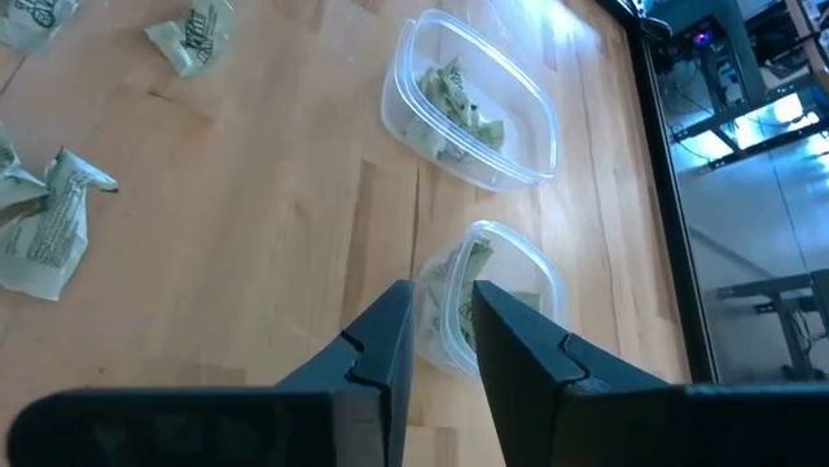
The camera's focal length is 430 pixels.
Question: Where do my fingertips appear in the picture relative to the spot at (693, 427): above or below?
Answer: Above.

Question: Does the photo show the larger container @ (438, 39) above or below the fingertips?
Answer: Above.

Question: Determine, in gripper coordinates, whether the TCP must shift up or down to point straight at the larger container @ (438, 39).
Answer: Up.

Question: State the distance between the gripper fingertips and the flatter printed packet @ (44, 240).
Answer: ~161 mm.

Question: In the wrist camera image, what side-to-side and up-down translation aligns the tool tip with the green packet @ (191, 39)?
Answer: Left by 129 mm, up by 72 mm.

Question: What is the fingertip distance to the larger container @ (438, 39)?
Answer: ~264 mm.

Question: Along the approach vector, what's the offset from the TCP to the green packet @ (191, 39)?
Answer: ~147 mm.

